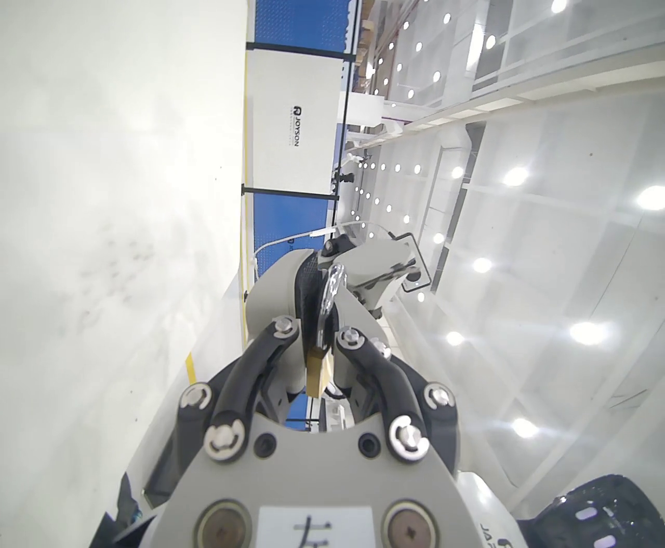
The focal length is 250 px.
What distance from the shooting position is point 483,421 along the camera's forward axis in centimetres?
663.7

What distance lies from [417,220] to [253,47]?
26.436 ft

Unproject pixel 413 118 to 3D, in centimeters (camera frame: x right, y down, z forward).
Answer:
(318.3, -549.1, 847.6)

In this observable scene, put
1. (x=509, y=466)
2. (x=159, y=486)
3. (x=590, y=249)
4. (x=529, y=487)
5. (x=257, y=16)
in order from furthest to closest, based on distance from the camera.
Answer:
(x=509, y=466), (x=529, y=487), (x=590, y=249), (x=257, y=16), (x=159, y=486)

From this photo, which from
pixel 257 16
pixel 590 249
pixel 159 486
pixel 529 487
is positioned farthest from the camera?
pixel 529 487

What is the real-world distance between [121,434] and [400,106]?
10.508 meters

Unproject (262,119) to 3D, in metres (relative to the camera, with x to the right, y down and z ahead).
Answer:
(-0.653, -1.691, 2.640)

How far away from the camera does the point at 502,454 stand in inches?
238.41

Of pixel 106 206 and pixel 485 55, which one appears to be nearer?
pixel 106 206

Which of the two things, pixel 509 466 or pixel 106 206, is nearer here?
pixel 106 206

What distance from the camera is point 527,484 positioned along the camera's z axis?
203.75 inches

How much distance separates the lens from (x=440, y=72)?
7.502 metres

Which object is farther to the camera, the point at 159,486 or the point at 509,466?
the point at 509,466

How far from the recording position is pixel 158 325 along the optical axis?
29.1 cm

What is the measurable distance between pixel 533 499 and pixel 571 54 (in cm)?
955.9

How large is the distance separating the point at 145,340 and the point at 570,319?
698.7 cm

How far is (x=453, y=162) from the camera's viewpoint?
777.4 cm

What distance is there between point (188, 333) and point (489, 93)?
8.188m

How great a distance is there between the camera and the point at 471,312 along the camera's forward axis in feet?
23.456

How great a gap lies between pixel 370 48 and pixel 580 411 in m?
13.764

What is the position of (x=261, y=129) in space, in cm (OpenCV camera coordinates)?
(-68.0, -161.0, 268.9)

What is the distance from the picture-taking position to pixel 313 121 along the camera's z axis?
2.624 metres

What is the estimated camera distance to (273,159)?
2.834 m
